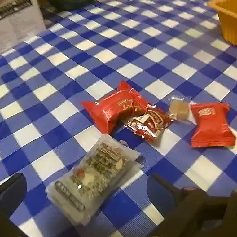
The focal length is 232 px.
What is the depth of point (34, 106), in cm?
30.4
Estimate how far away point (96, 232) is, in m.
0.181
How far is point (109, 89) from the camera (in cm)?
29.9
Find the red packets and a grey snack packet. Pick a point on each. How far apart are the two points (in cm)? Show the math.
Red packets: at (118, 110), depth ≈ 24.1 cm
Grey snack packet: at (92, 180), depth ≈ 19.5 cm
Difference across the image ≈ 6.8 cm
Depth difference = 24.1 − 19.5 = 4.6 cm
Total distance = √(difference across the image² + depth difference²) = √(6.8² + 4.6²) = 8.2 cm
